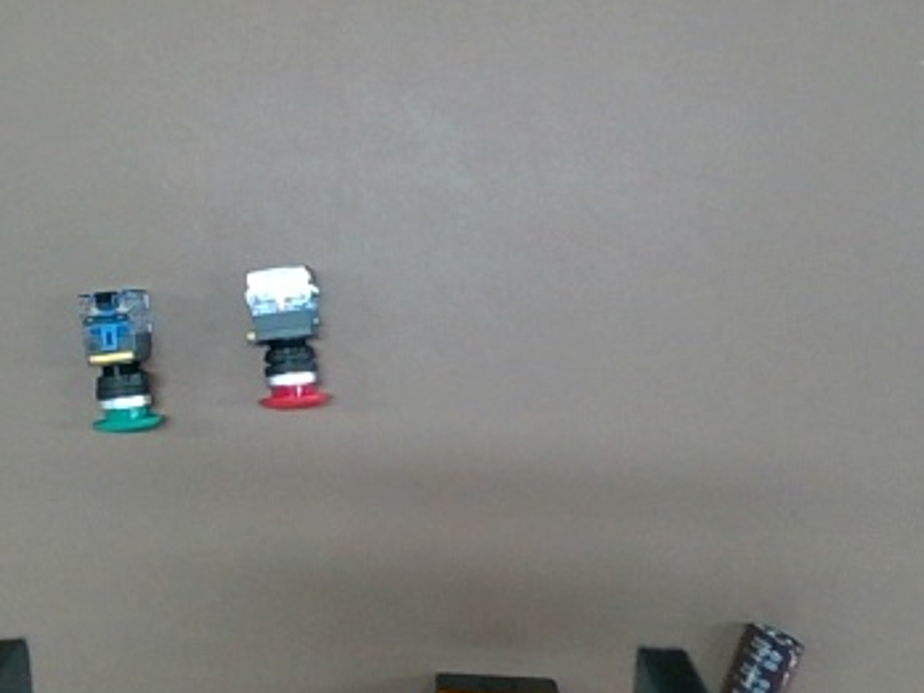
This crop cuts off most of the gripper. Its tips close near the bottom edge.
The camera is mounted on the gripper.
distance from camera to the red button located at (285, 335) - 57.2 cm
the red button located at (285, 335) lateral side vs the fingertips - Left
